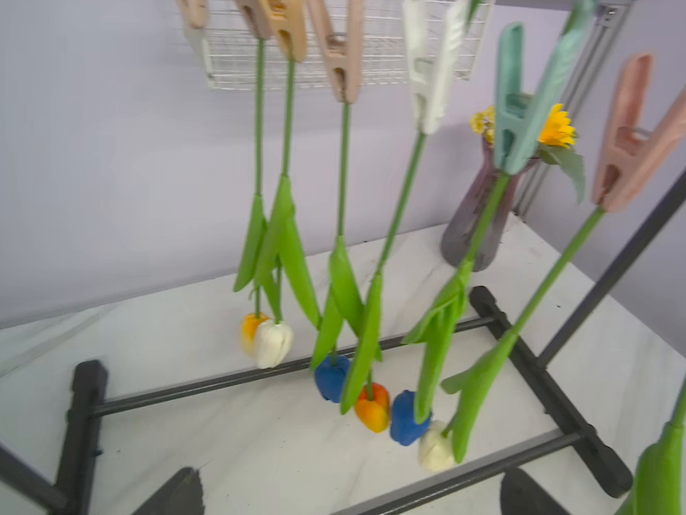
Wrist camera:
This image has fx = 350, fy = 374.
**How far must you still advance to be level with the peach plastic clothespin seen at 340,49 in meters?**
0.159 m

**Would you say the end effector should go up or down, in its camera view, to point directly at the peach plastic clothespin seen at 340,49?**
up

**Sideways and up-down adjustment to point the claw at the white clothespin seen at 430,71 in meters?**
right by 0.030 m, then up by 0.099 m

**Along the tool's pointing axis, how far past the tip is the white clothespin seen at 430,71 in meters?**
0.096 m

